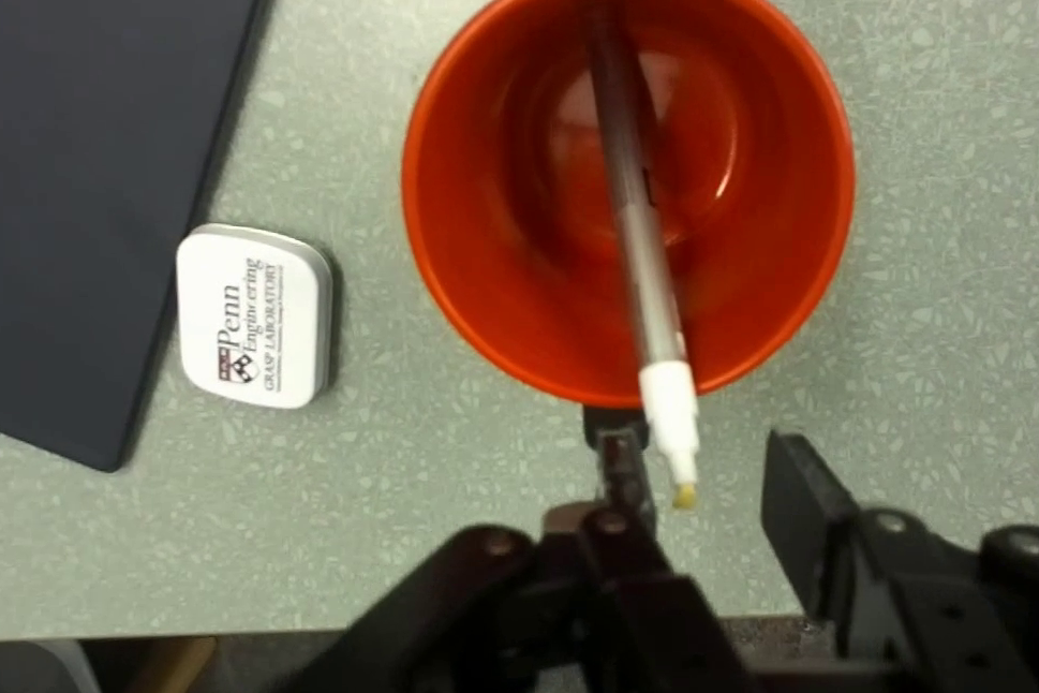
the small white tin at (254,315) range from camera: 25.9 cm
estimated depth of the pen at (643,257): 17.3 cm
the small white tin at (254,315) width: 5.2 cm
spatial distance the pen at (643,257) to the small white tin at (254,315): 14.6 cm
